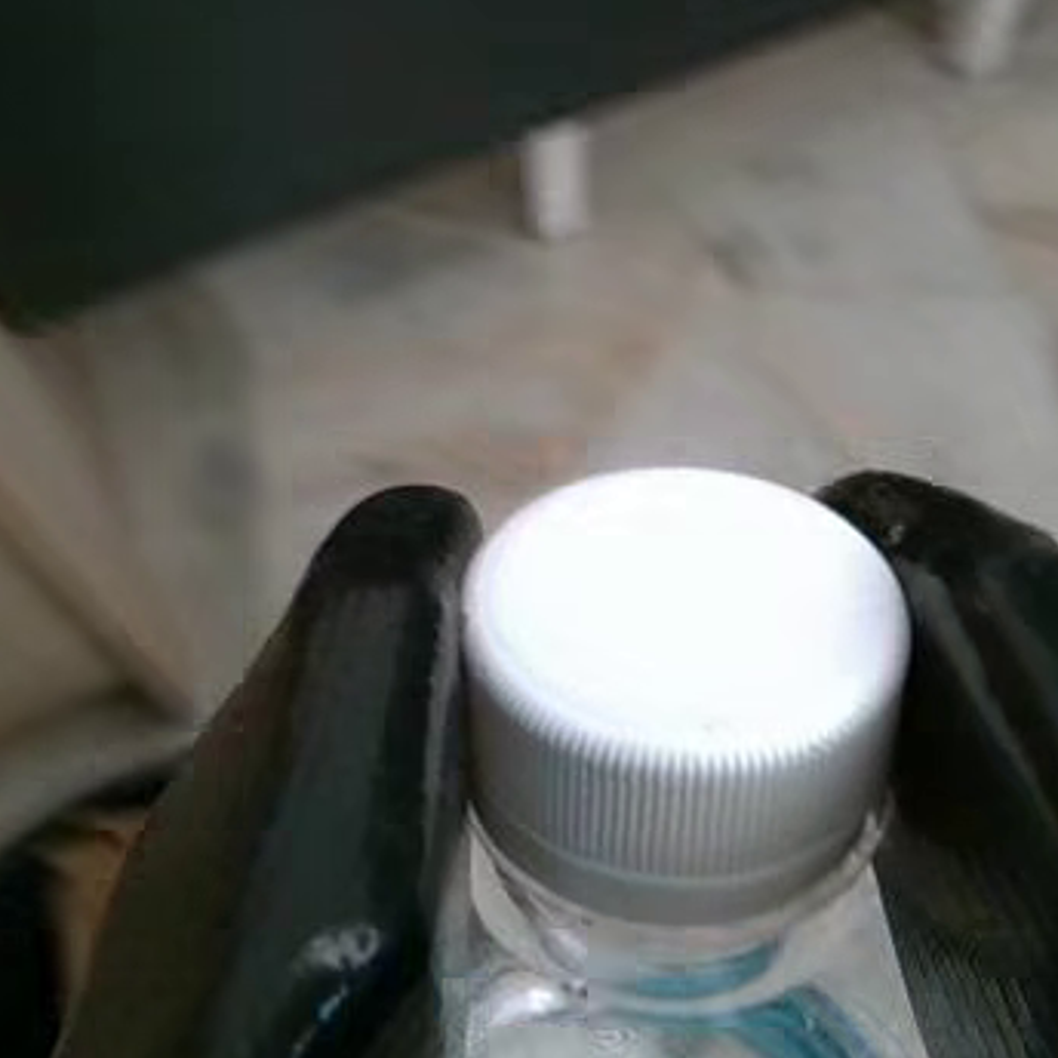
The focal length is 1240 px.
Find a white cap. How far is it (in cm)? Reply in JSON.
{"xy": [684, 641], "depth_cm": 7.6}
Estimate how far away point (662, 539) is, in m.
0.09
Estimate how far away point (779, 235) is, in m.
0.96
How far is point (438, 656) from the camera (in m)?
0.07
